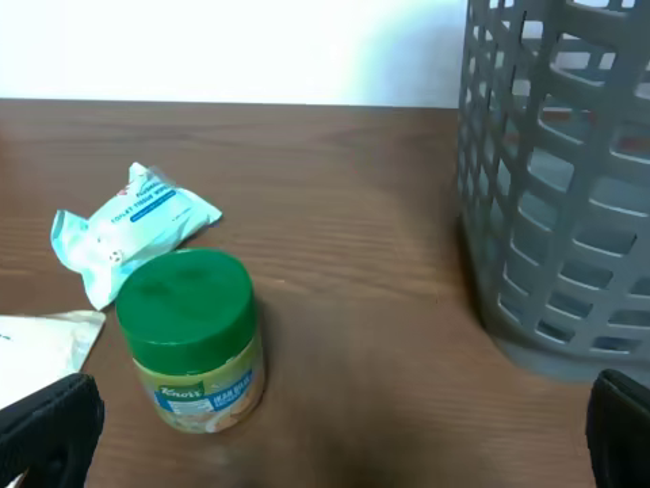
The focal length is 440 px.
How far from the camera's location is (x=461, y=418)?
0.576 feet

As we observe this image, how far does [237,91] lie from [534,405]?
346mm

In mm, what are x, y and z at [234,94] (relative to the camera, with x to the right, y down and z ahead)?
(-84, -138, 404)

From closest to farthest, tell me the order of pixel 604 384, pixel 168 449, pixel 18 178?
pixel 604 384 → pixel 168 449 → pixel 18 178

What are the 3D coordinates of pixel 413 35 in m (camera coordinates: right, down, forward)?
(0.073, -0.173, 0.368)

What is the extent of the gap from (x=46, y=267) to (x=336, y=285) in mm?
156

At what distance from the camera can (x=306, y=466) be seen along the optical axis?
0.17 m

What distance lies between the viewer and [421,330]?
19.6cm

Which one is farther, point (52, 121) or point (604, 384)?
point (52, 121)

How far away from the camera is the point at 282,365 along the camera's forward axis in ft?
0.62

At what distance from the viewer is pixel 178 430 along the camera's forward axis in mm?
177

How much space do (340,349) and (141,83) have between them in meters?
0.34

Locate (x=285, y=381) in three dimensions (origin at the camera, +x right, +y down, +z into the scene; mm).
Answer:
(-17, 58, 185)

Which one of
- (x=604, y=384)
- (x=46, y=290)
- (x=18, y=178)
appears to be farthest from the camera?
(x=18, y=178)

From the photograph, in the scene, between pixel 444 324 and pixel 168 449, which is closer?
pixel 168 449

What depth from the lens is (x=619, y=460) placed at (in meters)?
0.08

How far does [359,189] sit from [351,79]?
15.6 cm

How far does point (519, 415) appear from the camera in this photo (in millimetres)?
175

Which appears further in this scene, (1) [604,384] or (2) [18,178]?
(2) [18,178]

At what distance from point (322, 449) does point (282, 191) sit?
15.9 centimetres

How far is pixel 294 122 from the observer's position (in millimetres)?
354

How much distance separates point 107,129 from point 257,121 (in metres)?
0.12

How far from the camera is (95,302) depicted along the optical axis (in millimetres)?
210
